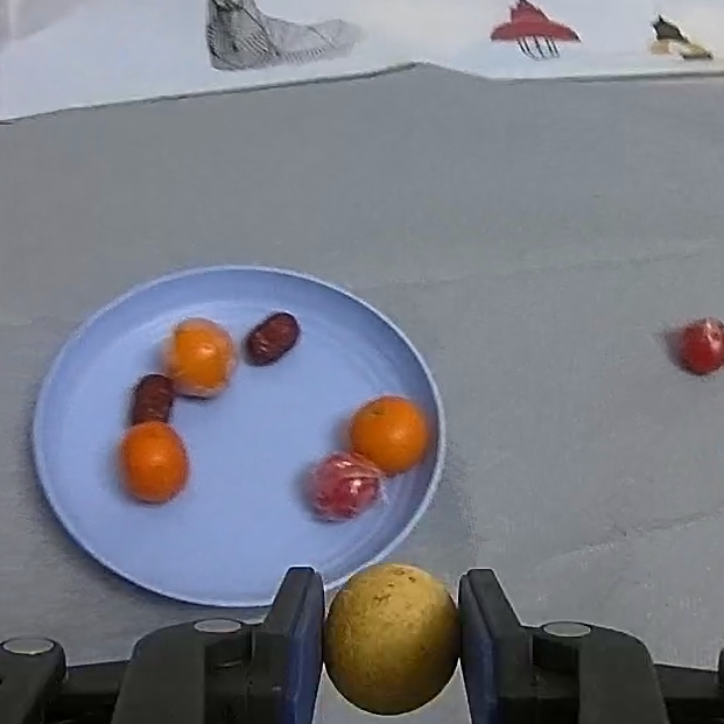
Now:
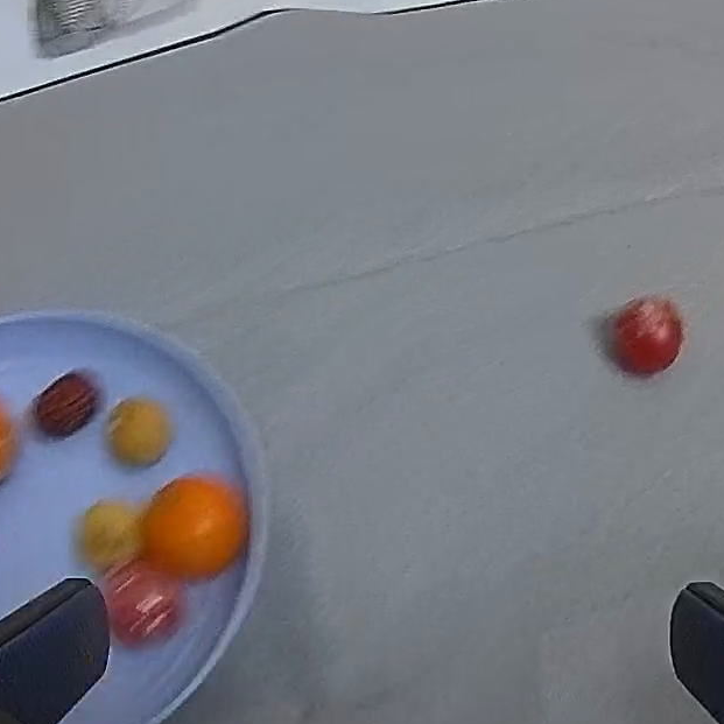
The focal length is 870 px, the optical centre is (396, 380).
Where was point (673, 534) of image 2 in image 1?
[719, 483]
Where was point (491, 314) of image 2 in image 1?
[590, 318]
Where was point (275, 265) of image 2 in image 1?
[428, 261]
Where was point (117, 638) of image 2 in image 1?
[317, 513]
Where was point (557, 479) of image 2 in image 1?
[639, 436]
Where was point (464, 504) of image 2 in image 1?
[574, 445]
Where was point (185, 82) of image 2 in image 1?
[345, 110]
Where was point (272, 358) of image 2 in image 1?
[430, 328]
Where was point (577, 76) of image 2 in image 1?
[651, 152]
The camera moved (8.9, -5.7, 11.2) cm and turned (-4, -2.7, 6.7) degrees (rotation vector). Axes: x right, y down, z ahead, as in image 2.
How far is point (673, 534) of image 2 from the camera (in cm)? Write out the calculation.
Match in image 1: (719, 483)
Lens distortion: too large to triangulate
Estimated depth ≈ 32.2 cm
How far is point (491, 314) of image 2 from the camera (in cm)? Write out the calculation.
Match in image 1: (590, 318)
Lens distortion: small
With the camera's turn undone = (590, 318) rotated by (4, 2.7, -6.7) degrees = (623, 230)
Shift in x = 623 - 491 = 132 px
Pixels from centre = 623 - 396 = 227 px
Depth = (focal length * move right - pixels from centre * move ahead) / shift = (870 * 8.9 - 227 * 11.2) / 132 = (7743 - 2542.4) / 132 = 5200.6 / 132 = 39.4 cm
